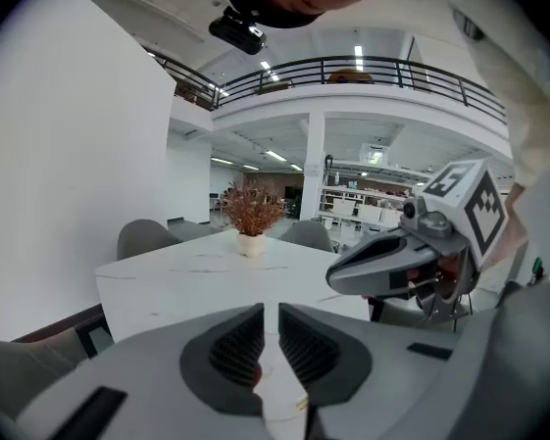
In this image, is the point at (367, 213) over 5.5 ft away from the camera? Yes
Along the viewing direction, how far away is the point at (292, 256) (feet)? Roughly is fine. 2
From the camera, how far is the point at (320, 152) (feet)? Roughly is fine. 7
The point at (189, 156) or the point at (335, 129): which one is farther away from the camera? point at (189, 156)
